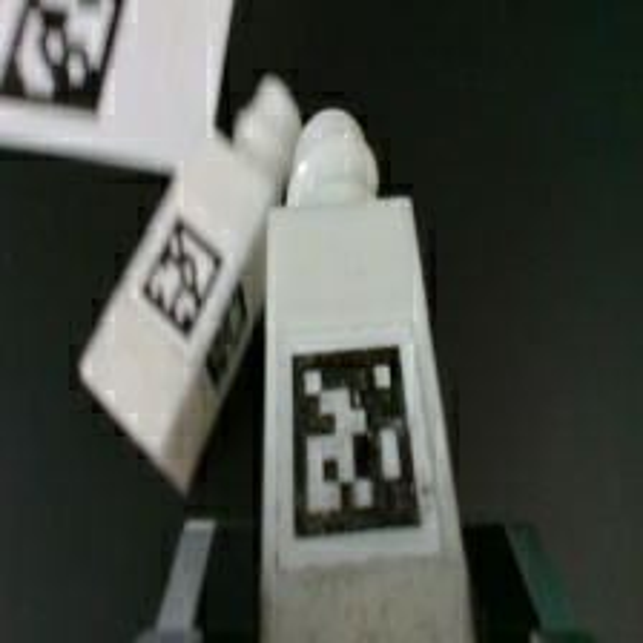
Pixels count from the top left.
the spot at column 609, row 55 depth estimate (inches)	8.0
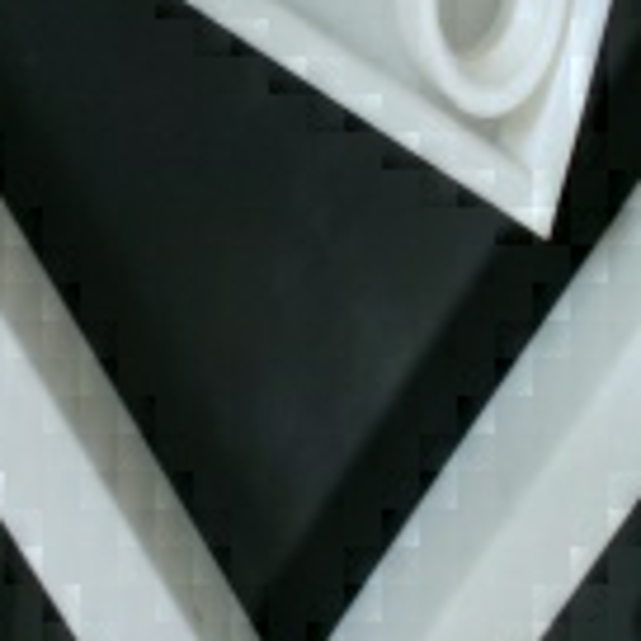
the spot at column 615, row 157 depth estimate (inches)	7.8
